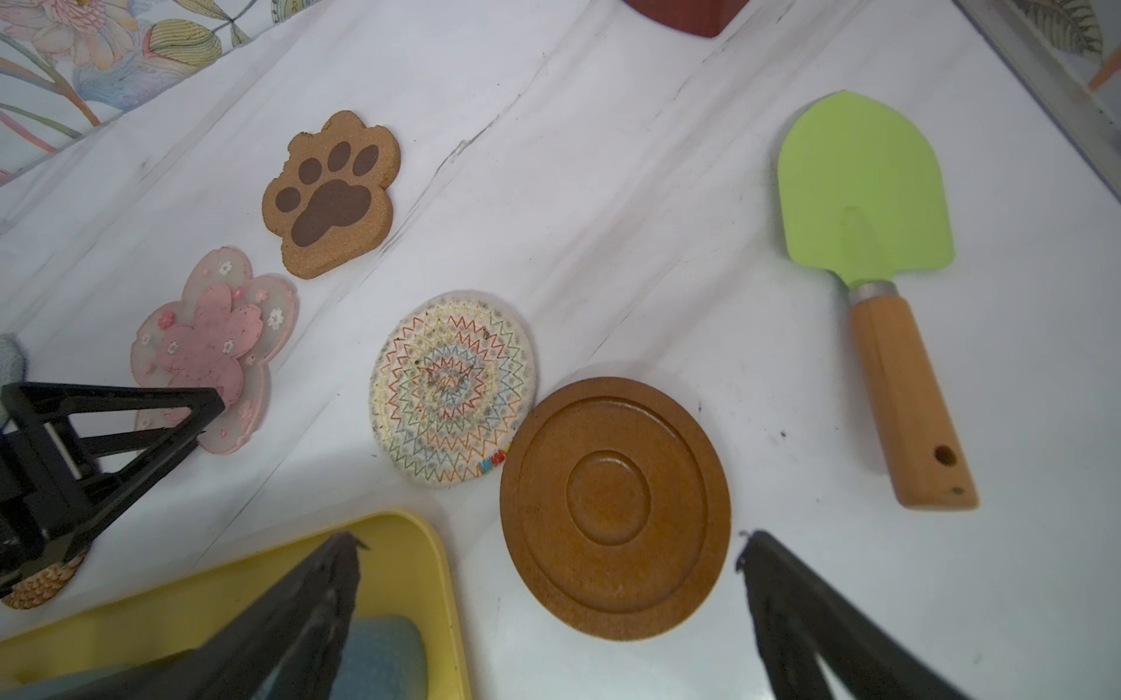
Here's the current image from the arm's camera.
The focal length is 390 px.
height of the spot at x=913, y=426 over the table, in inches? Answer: about 1.3 in
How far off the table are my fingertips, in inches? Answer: about 4.4 in
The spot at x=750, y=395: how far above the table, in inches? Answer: about 0.0 in
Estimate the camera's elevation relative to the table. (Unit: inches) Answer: about 8.4 in
